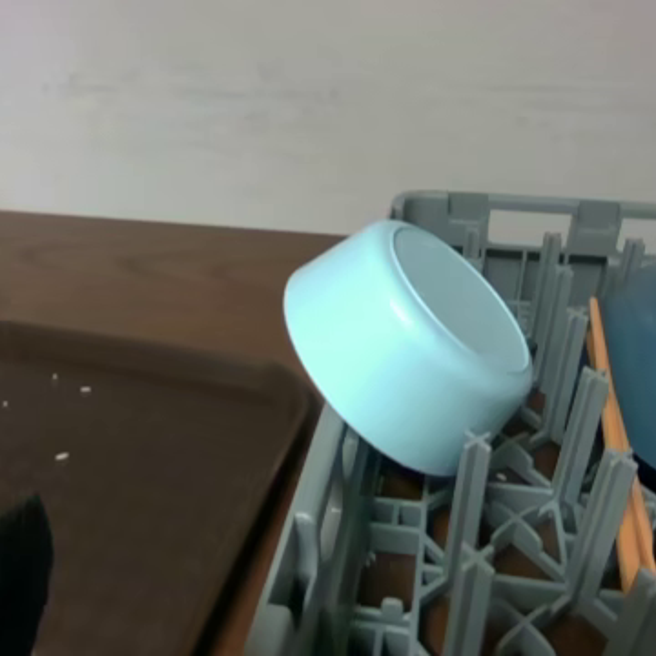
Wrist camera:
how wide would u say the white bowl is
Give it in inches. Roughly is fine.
about 4 inches
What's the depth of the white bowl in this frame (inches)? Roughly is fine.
about 9 inches
